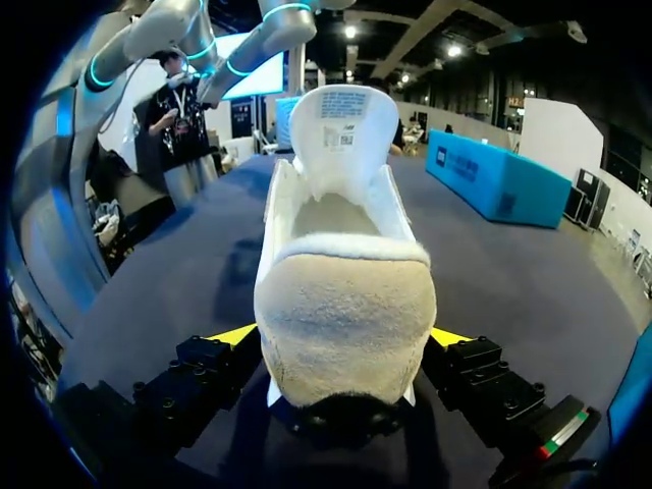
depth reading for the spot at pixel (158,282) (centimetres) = 19
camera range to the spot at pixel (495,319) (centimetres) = 16
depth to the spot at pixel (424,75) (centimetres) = 475
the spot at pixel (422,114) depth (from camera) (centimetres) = 538
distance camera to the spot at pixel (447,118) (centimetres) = 520
